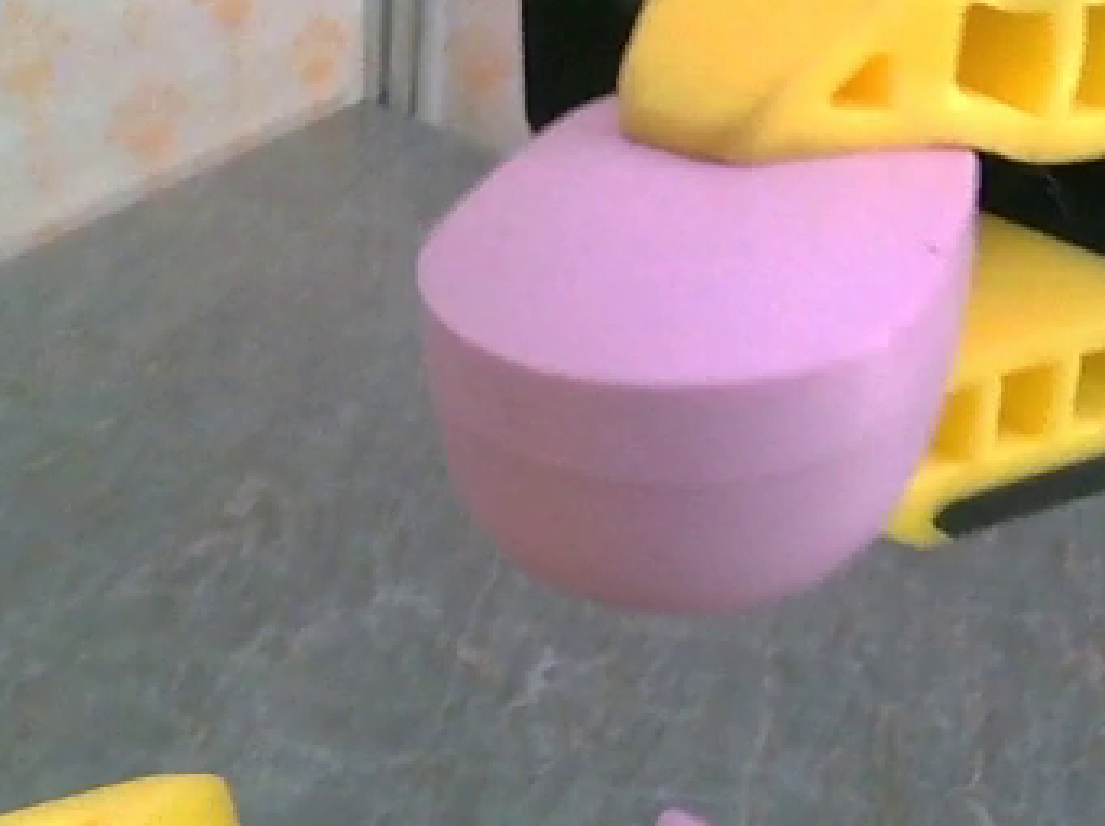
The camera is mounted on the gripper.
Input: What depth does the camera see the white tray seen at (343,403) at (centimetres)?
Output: Not in view.
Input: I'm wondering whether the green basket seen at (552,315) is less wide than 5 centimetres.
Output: Green basket not found.
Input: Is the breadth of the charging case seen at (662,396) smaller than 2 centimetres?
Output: No.
